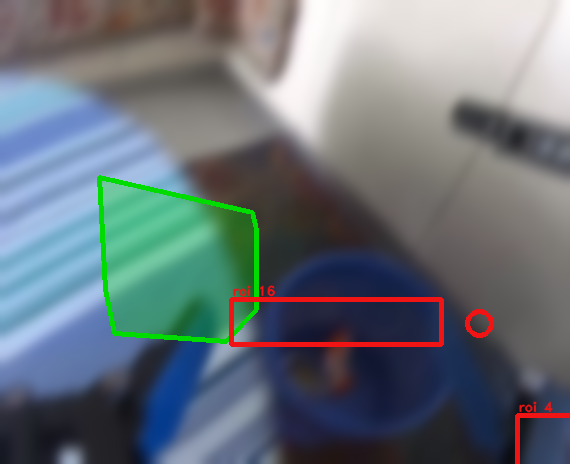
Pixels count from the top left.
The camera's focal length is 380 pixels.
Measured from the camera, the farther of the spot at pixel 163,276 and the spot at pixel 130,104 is the spot at pixel 130,104.
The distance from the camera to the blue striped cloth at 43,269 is 187 mm.
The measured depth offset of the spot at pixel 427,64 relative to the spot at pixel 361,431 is 194 mm.
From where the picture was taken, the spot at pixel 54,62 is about 798 mm away.
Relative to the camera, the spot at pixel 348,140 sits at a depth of 779 mm.
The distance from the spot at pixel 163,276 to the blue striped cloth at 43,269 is 76 mm.
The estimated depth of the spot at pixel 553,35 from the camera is 347 mm.
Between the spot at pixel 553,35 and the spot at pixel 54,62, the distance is 1106 mm.
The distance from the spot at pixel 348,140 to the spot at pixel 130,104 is 705 mm.
